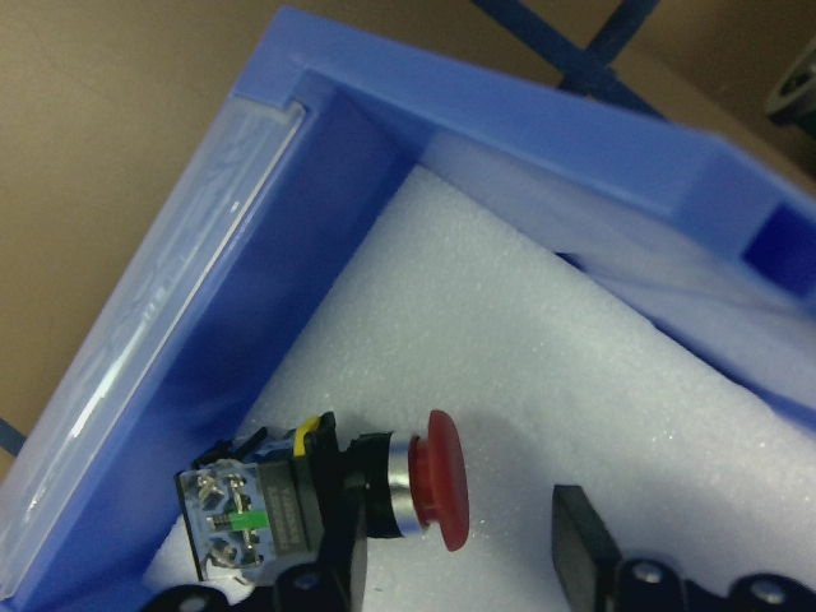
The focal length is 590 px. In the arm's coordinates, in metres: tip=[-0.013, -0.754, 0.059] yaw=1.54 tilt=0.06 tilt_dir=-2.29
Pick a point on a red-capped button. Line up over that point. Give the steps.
Red-capped button: at (435, 458)
Spot straight below the gripper: (457, 520)
Offset right in the image ≈ -0.006 m
Offset up in the image ≈ 0.018 m
Image right, in the arm's axes = (cos(yaw), sin(yaw)) = (cos(1.54), sin(1.54)) = (0.031, 1.000)
Image up, in the arm's axes = (-sin(yaw), cos(yaw)) = (-1.000, 0.031)
Move = offset right * image right + offset up * image up = -0.006 * (0.031, 1.000) + 0.018 * (-1.000, 0.031) = (-0.018, -0.005) m
Target = tip + move = (-0.013, -0.754) + (-0.018, -0.005) = (-0.031, -0.759) m
Distance to move = sqrt((-0.018)^2 + (-0.005)^2) = 0.019 m
Lined up already (within 0.02 m)? 0.019 < 0.02, so yes
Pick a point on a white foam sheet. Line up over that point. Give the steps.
White foam sheet: at (451, 315)
Spot straight below the gripper: (457, 520)
Offset right in the image ≈ 0.000 m
Offset up in the image ≈ 0.053 m
Image right, in the arm's axes = (cos(yaw), sin(yaw)) = (cos(1.54), sin(1.54)) = (0.031, 1.000)
Image up, in the arm's axes = (-sin(yaw), cos(yaw)) = (-1.000, 0.031)
Move = offset right * image right + offset up * image up = 0.000 * (0.031, 1.000) + 0.053 * (-1.000, 0.031) = (-0.053, 0.002) m
Target = tip + move = (-0.013, -0.754) + (-0.053, 0.002) = (-0.066, -0.752) m
Distance to move = sqrt((-0.053)^2 + 0.002^2) = 0.053 m
Lined up already (within 0.02 m)? 0.053 >= 0.02, so no
